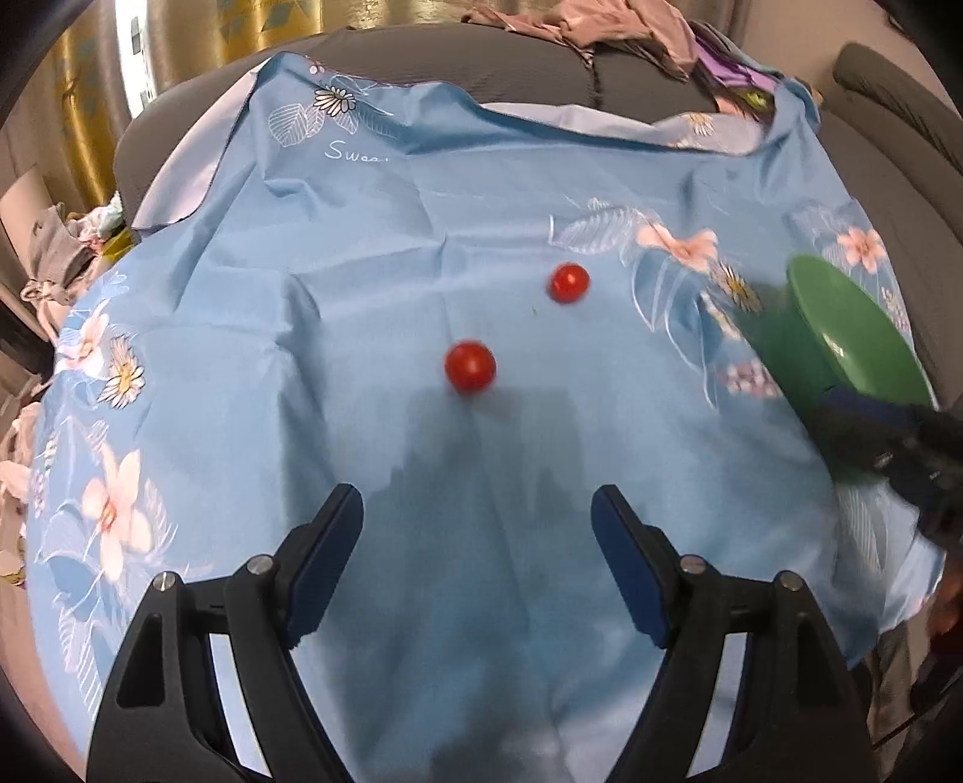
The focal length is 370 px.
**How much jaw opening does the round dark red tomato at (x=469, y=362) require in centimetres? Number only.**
2.7

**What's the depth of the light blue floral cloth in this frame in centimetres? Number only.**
17.6

